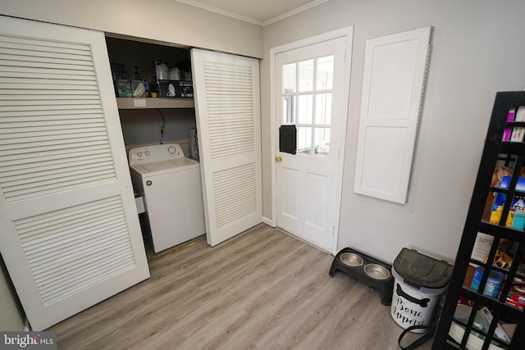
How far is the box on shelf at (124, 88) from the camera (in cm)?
199.0
